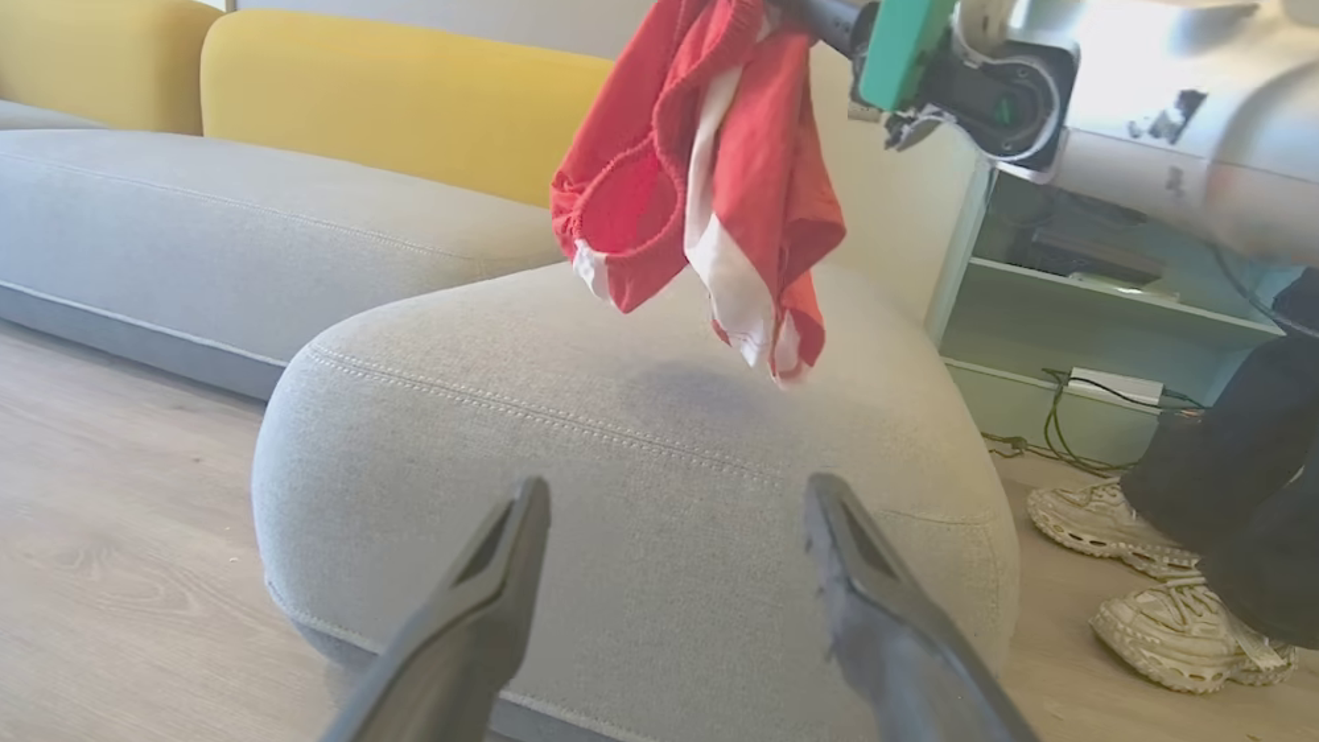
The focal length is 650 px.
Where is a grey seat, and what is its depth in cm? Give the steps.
Pixel: (485, 384)
Edge pixels: (292, 364), (1012, 626)
Size in the image = √((1012 − 292)² + (626 − 364)²) = 766 px
True size ≈ 53.2 cm
Depth = focal length × true size ÷ size in the image = 650 × 53.2 ÷ 766 = 45.1 cm
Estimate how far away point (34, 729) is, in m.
0.496
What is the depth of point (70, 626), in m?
0.592
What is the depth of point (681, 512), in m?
0.410
